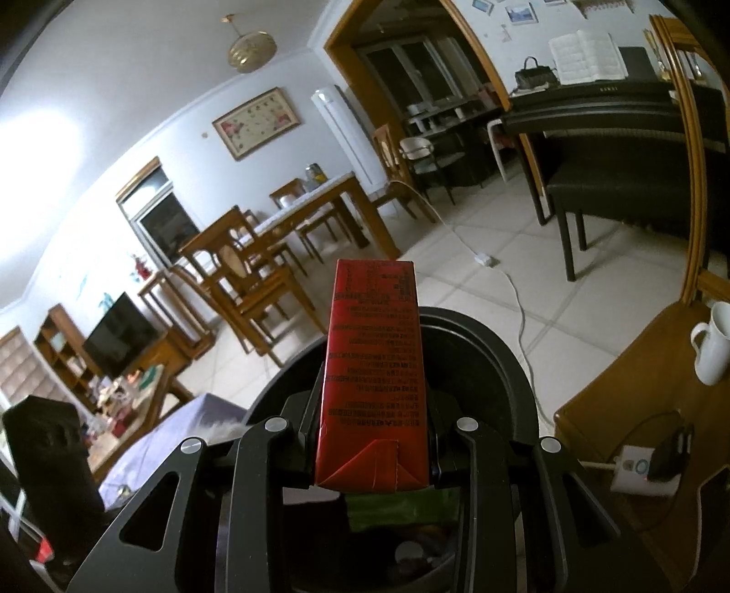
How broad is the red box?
1.2 in
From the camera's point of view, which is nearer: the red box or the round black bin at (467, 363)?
the red box
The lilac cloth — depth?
12.6 in
